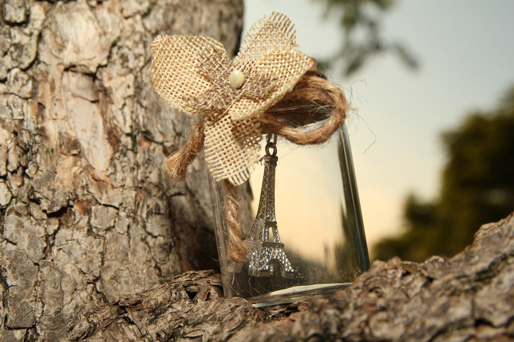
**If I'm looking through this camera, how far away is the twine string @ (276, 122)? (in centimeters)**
22.2 centimeters

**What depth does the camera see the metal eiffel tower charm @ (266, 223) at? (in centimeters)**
23.2 centimeters

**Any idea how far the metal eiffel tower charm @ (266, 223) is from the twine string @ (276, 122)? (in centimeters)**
3.5 centimeters

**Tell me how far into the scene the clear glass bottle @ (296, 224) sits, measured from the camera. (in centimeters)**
23.2 centimeters

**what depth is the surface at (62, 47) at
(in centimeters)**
27.1 centimeters

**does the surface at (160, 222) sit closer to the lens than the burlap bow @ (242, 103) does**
Nope

